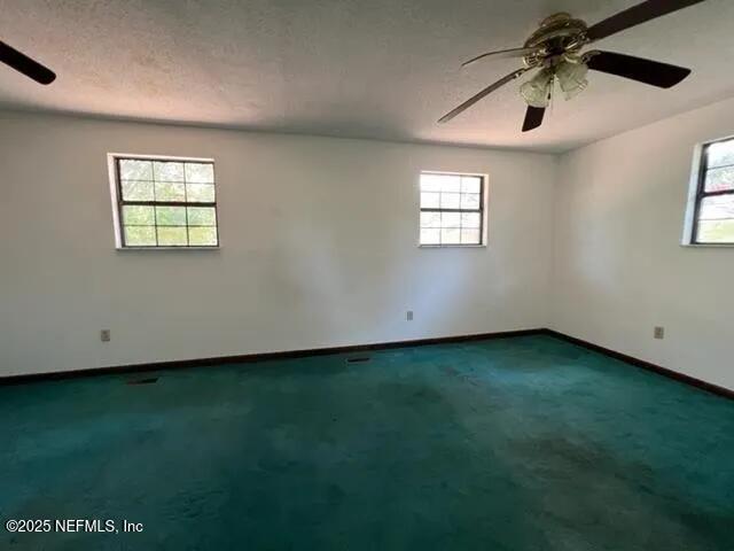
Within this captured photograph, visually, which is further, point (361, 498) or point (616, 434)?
point (616, 434)

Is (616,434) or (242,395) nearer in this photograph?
(616,434)

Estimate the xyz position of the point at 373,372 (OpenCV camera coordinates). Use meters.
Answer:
(0.06, 0.99, 3.40)

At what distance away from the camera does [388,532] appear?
5.04 ft

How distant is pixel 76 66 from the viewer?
217 centimetres

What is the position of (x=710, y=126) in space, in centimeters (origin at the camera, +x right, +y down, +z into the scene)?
(293, -127, 286)

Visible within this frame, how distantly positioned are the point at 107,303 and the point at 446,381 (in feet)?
11.3

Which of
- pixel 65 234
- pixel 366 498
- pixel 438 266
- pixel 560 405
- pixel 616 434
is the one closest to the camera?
pixel 366 498

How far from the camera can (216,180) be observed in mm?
3504

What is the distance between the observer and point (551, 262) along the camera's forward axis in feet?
15.3

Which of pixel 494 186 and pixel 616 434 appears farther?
pixel 494 186

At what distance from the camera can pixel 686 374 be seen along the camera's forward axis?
3.11 meters

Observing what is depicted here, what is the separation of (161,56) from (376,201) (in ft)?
7.82

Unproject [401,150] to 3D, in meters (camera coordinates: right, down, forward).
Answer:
(0.42, -1.48, 3.97)

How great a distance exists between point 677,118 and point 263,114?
3813mm

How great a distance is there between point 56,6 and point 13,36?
53 cm

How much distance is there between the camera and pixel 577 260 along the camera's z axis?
4.28 m

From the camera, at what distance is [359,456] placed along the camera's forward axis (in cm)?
208

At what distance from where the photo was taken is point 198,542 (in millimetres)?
1485

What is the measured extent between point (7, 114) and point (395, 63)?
3484 millimetres

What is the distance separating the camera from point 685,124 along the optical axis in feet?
9.96

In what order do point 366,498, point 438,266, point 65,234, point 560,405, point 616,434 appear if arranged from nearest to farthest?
point 366,498
point 616,434
point 560,405
point 65,234
point 438,266

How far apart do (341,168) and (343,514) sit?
3.24 meters
